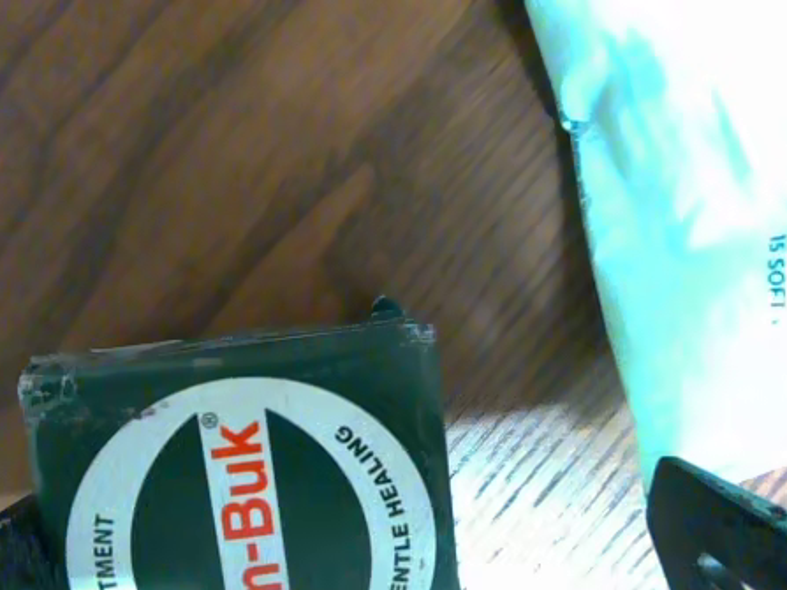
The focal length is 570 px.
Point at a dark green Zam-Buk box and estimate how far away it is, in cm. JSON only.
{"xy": [242, 451], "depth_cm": 8.4}
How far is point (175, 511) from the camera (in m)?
0.084
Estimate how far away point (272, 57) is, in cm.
10.2
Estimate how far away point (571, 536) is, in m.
0.121
